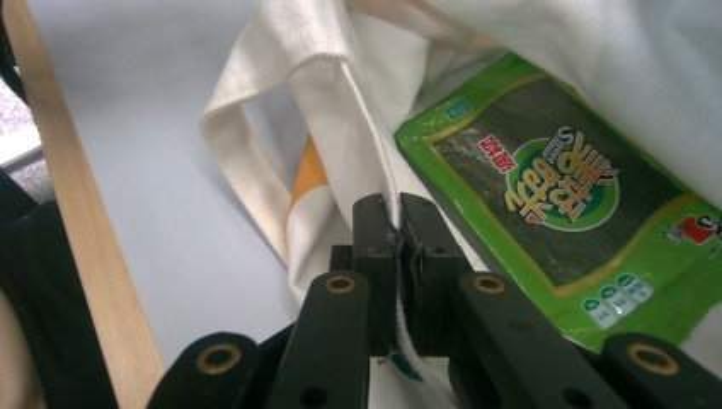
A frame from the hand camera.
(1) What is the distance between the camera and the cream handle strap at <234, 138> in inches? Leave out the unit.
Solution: 7.2
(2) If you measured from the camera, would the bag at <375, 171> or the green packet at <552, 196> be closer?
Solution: bag
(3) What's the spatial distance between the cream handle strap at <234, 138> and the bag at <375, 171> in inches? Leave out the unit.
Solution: 4.0
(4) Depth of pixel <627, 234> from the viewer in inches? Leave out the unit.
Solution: 6.3
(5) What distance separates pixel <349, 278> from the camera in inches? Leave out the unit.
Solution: 2.9
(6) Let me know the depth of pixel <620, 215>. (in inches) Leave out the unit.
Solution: 6.4
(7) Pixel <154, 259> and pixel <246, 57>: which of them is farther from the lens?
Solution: pixel <154, 259>
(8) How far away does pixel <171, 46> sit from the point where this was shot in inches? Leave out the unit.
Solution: 10.5
